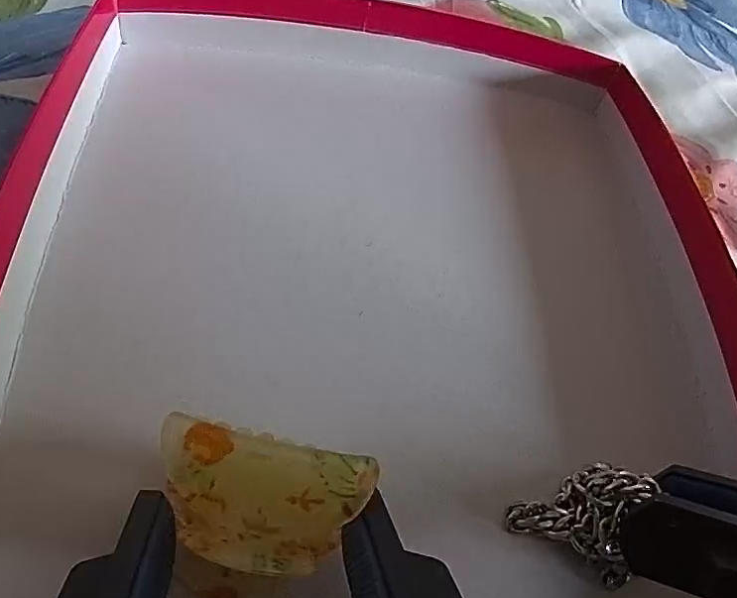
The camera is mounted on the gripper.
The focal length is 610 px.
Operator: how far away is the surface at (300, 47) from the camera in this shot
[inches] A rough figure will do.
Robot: Roughly 9 inches from the viewpoint.
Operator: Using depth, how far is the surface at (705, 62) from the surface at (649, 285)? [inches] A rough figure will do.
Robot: Best guess: 12 inches.
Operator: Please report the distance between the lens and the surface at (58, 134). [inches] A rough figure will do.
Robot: 6 inches or so.
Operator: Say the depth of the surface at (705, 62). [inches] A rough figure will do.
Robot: Its depth is about 15 inches.
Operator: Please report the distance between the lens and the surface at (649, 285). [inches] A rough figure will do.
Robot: Looks like 8 inches.
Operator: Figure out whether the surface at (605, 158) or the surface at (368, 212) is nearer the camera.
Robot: Pretty sure it's the surface at (368, 212).
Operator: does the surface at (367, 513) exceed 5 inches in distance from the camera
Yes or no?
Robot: No.
